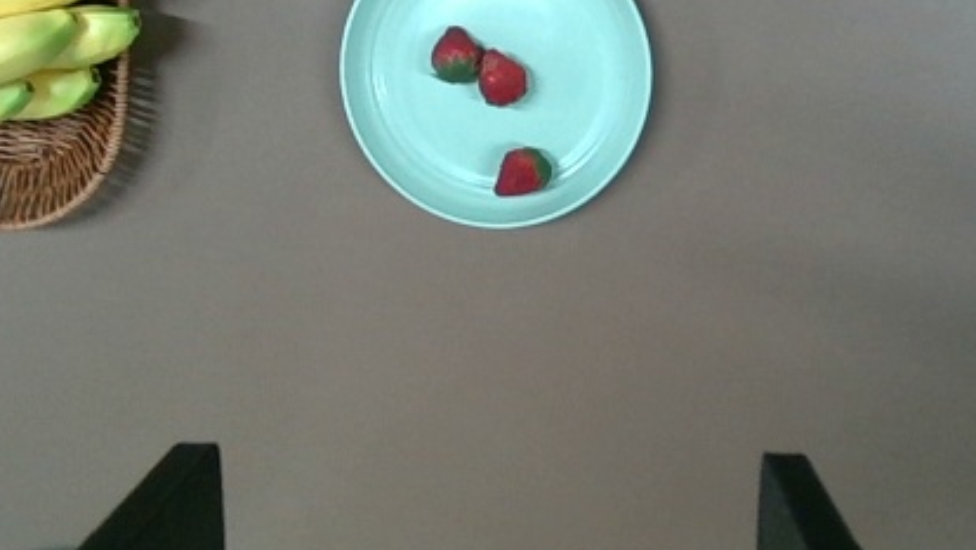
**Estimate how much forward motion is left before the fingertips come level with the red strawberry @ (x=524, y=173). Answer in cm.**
42.5

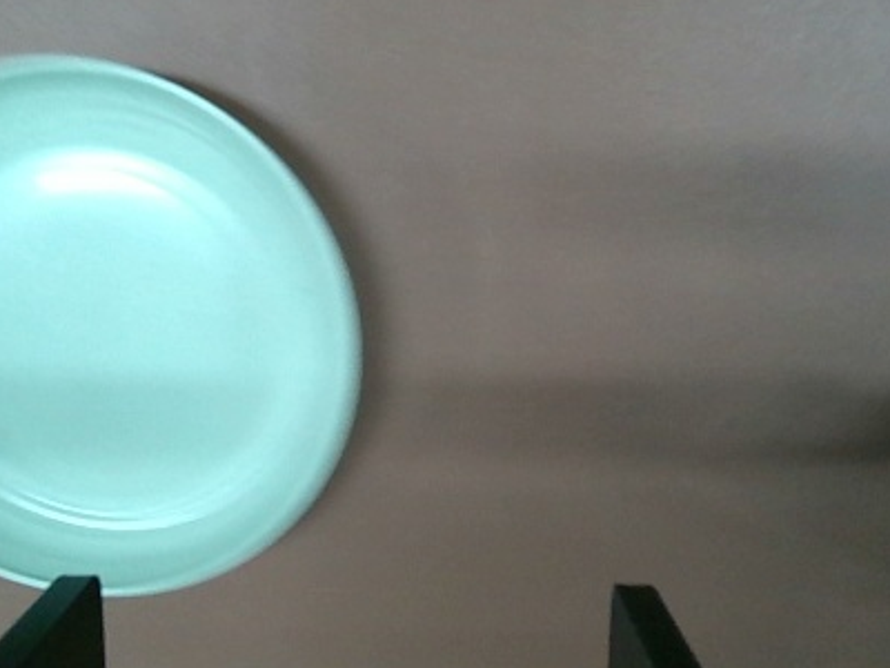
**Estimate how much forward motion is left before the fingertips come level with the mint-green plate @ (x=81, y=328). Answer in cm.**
16.9

